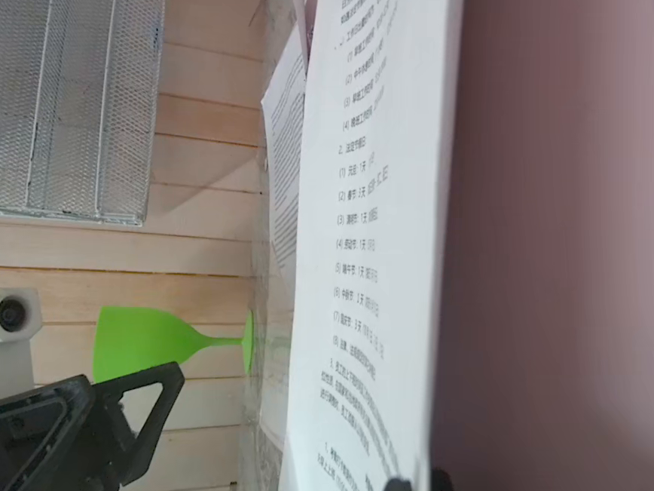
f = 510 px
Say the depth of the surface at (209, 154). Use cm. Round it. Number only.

78

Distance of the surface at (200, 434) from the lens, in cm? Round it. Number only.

77

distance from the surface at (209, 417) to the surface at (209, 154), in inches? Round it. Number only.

14

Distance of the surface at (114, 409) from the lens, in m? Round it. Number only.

0.35

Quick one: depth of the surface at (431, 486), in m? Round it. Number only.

0.09

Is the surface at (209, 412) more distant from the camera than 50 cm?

Yes.

